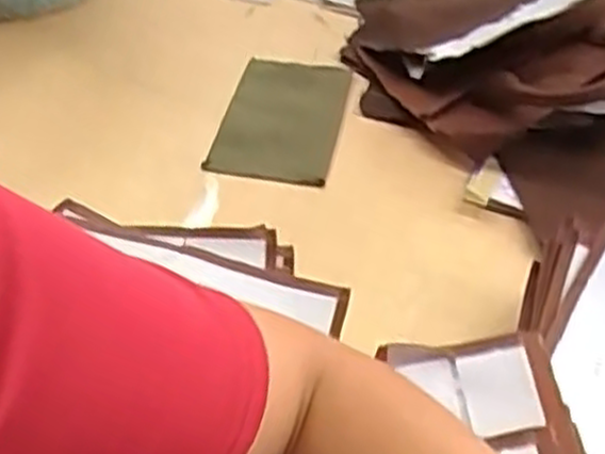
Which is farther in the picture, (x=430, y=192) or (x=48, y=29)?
(x=48, y=29)

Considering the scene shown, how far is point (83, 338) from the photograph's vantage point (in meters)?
0.238

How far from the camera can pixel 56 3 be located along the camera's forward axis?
3.050ft

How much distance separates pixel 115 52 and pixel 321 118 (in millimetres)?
248

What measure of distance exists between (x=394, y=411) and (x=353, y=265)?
0.386 meters

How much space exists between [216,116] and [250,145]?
0.073 m

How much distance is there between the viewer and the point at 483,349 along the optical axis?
1.261 feet

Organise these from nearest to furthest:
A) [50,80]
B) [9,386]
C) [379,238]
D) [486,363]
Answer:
[9,386] → [486,363] → [379,238] → [50,80]

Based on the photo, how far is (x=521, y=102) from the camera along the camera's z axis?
0.719m

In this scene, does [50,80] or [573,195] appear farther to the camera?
[50,80]

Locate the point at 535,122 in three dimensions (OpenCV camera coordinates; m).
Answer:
(0.204, -0.092, 0.730)

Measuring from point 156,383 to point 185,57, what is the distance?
27.19 inches

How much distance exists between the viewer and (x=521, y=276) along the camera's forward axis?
2.071ft

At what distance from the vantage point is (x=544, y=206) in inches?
28.44

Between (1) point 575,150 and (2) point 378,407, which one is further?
(1) point 575,150

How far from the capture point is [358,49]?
876 mm

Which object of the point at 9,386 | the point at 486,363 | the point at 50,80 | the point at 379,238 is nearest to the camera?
the point at 9,386

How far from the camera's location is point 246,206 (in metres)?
0.717

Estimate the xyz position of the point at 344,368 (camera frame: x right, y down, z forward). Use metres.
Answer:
(0.015, 0.052, 0.303)

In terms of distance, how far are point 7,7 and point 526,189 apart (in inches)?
23.35

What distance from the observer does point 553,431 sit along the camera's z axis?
13.74 inches

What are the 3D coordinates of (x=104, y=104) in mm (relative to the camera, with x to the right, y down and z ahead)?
(-201, -124, 835)

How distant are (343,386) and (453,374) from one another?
0.101 meters
